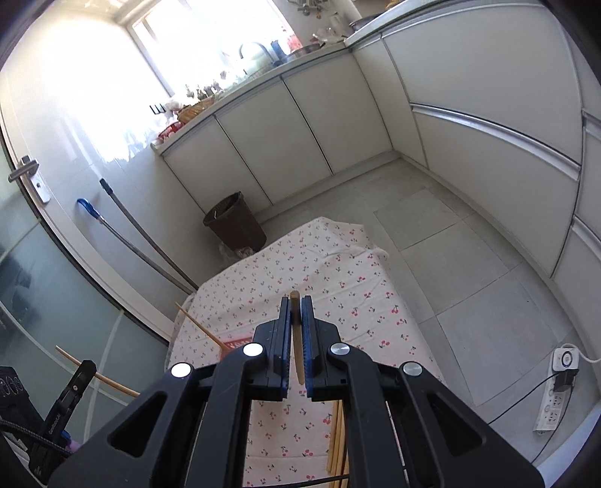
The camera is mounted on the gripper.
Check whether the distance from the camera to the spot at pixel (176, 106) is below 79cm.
no
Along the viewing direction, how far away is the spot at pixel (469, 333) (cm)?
approximately 45.4cm
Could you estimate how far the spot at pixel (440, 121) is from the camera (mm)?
approximately 589mm
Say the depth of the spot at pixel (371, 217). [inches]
approximately 39.4in
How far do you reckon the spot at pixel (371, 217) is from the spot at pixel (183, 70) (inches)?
approximately 72.2in
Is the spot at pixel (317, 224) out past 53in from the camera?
no
